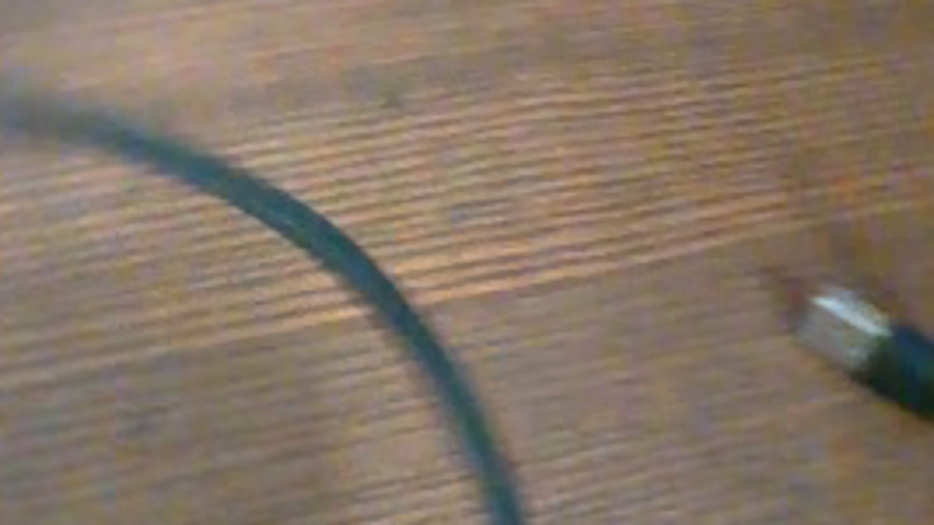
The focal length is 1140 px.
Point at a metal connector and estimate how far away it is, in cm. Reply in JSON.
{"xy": [837, 327], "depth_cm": 20.6}
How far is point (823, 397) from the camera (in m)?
0.202
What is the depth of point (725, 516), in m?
0.189
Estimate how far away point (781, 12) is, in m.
0.239
